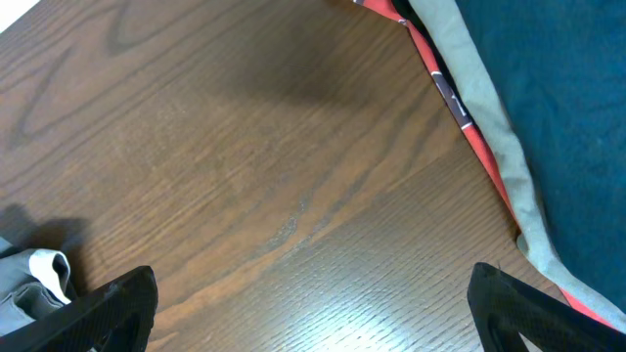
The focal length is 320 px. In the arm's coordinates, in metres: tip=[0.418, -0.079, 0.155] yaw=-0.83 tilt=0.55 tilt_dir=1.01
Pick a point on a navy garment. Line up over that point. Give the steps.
Navy garment: at (551, 43)
Going straight down, the gripper lands at: (343, 237)
Offset right in the image ≈ 0.130 m
Offset up in the image ≈ 0.124 m
Image right, in the arm's axes = (cos(yaw), sin(yaw)) = (cos(-0.83), sin(-0.83)) = (0.675, -0.738)
Image up, in the arm's axes = (-sin(yaw), cos(yaw)) = (0.738, 0.675)
Move = offset right × image right + offset up × image up = 0.130 × (0.675, -0.738) + 0.124 × (0.738, 0.675) = (0.179, -0.012) m
Target = tip + move = (0.418, -0.079) + (0.179, -0.012) = (0.597, -0.091) m
Distance to move = √(0.179² + (-0.012)²) = 0.179 m
Lined up before the move (within 0.02 m)? 0.179 ≥ 0.02, so no
